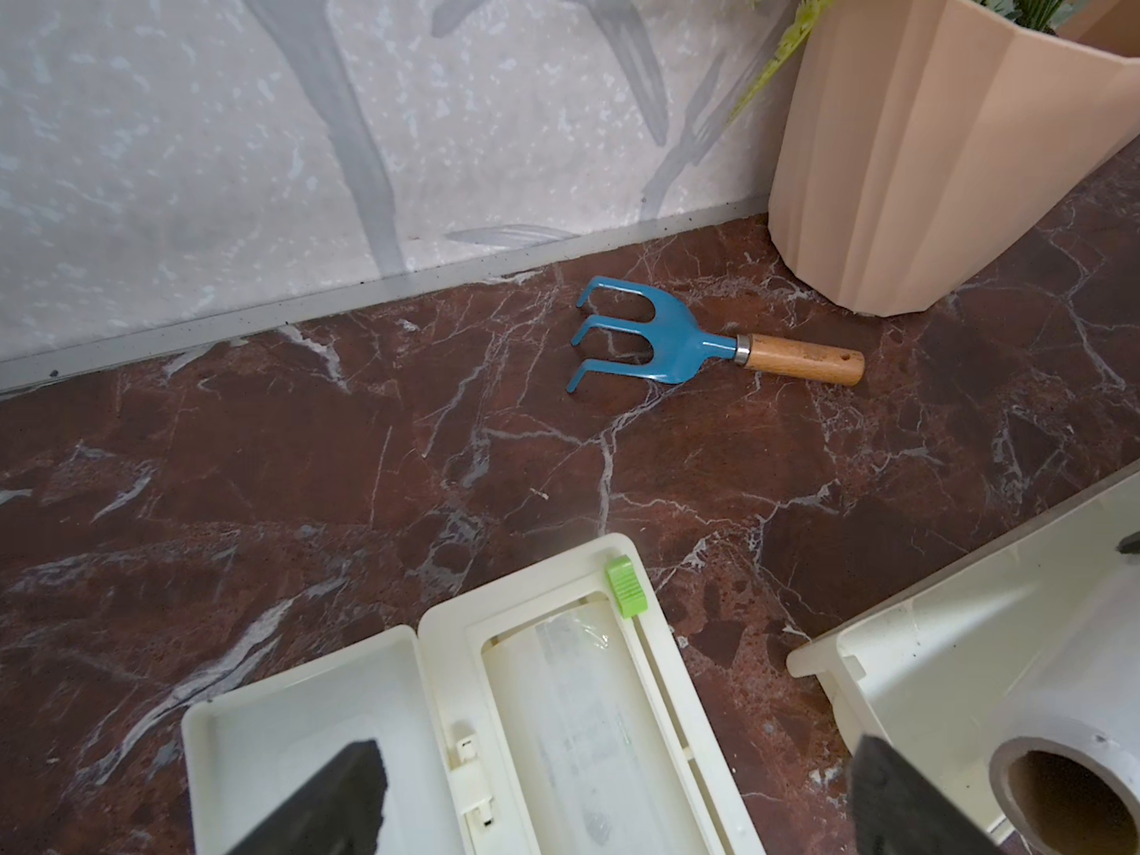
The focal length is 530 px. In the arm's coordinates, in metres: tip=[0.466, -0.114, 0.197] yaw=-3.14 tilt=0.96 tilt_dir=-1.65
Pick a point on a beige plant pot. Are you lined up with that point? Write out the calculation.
Beige plant pot: at (954, 115)
Where the gripper would land if it went straight down: (579, 765)
Error right in the image ≈ 0.170 m
Error up in the image ≈ 0.261 m
Image right, in the arm's axes = (cos(yaw), sin(yaw)) = (cos(-3.14), sin(-3.14)) = (-1.000, -0.002)
Image up, in the arm's axes = (-sin(yaw), cos(yaw)) = (0.002, -1.000)
Move = error right × image right + error up × image up = 0.170 × (-1.000, -0.002) + 0.261 × (0.002, -1.000) = (-0.169, -0.261) m
New position = tip + move = (0.466, -0.114) + (-0.169, -0.261) = (0.297, -0.375) m
Distance to move = √((-0.169)² + (-0.261)²) = 0.311 m
Lined up (within 0.02 m)? 0.311 ≥ 0.02, so no
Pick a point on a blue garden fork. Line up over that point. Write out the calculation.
Blue garden fork: at (681, 345)
Where the gripper would land if it went straight down: (579, 765)
Error right in the image ≈ 0.062 m
Error up in the image ≈ 0.225 m
Image right, in the arm's axes = (cos(yaw), sin(yaw)) = (cos(-3.14), sin(-3.14)) = (-1.000, -0.002)
Image up, in the arm's axes = (-sin(yaw), cos(yaw)) = (0.002, -1.000)
Move = error right × image right + error up × image up = 0.062 × (-1.000, -0.002) + 0.225 × (0.002, -1.000) = (-0.062, -0.225) m
New position = tip + move = (0.466, -0.114) + (-0.062, -0.225) = (0.404, -0.339) m
Distance to move = √((-0.062)² + (-0.225)²) = 0.233 m
Already lined up (within 0.02 m)? 0.233 ≥ 0.02, so no
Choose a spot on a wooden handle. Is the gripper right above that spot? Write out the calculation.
Wooden handle: at (776, 355)
Where the gripper would land if it went straight down: (579, 765)
Error right in the image ≈ 0.125 m
Error up in the image ≈ 0.222 m
Image right, in the arm's axes = (cos(yaw), sin(yaw)) = (cos(-3.14), sin(-3.14)) = (-1.000, -0.002)
Image up, in the arm's axes = (-sin(yaw), cos(yaw)) = (0.002, -1.000)
Move = error right × image right + error up × image up = 0.125 × (-1.000, -0.002) + 0.222 × (0.002, -1.000) = (-0.125, -0.222) m
New position = tip + move = (0.466, -0.114) + (-0.125, -0.222) = (0.341, -0.336) m
Distance to move = √((-0.125)² + (-0.222)²) = 0.255 m
Lined up (within 0.02 m)? 0.255 ≥ 0.02, so no
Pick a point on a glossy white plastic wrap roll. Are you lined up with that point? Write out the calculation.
Glossy white plastic wrap roll: at (1127, 724)
Where the gripper would land if it went straight down: (579, 765)
Error right in the image ≈ 0.148 m
Error up in the image ≈ 0.009 m
Image right, in the arm's axes = (cos(yaw), sin(yaw)) = (cos(-3.14), sin(-3.14)) = (-1.000, -0.002)
Image up, in the arm's axes = (-sin(yaw), cos(yaw)) = (0.002, -1.000)
Move = error right × image right + error up × image up = 0.148 × (-1.000, -0.002) + 0.009 × (0.002, -1.000) = (-0.148, -0.009) m
New position = tip + move = (0.466, -0.114) + (-0.148, -0.009) = (0.318, -0.123) m
Distance to move = √((-0.148)² + (-0.009)²) = 0.148 m
Lined up (within 0.02 m)? 0.148 ≥ 0.02, so no
